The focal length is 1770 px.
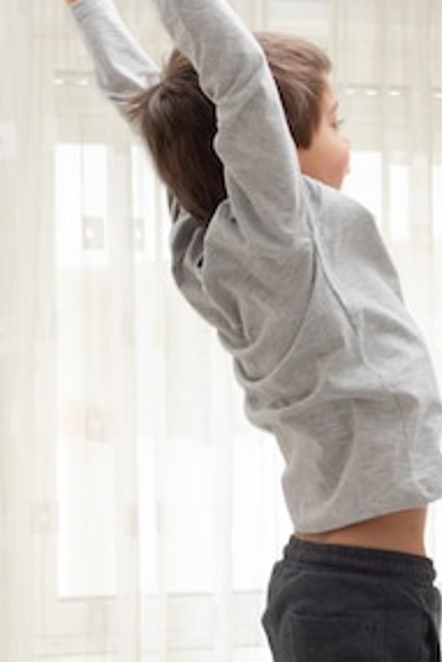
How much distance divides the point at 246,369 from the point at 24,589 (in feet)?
3.72

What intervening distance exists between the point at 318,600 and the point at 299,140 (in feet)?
1.87

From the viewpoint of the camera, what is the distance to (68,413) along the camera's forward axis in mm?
3316

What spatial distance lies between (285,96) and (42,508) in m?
1.30

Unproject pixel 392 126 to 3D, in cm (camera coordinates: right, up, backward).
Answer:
(34, 40, -352)

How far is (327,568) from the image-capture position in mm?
2160

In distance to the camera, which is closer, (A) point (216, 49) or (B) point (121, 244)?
(A) point (216, 49)

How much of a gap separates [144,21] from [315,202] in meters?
1.31

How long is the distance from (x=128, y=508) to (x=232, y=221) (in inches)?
49.8

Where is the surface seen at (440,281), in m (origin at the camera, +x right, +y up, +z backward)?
(0.44, 0.10, -3.53)

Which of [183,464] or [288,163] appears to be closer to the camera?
[288,163]

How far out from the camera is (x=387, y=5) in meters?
3.53

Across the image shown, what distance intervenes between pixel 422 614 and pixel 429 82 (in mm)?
1633

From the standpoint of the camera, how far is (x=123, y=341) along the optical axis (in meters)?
3.32

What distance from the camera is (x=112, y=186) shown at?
3.33 metres

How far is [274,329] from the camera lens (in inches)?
83.8

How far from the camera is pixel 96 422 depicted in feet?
10.9

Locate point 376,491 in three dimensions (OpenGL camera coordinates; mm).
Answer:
(187, -193, -2125)

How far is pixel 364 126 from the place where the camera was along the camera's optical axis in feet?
11.6

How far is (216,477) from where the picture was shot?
3.36m
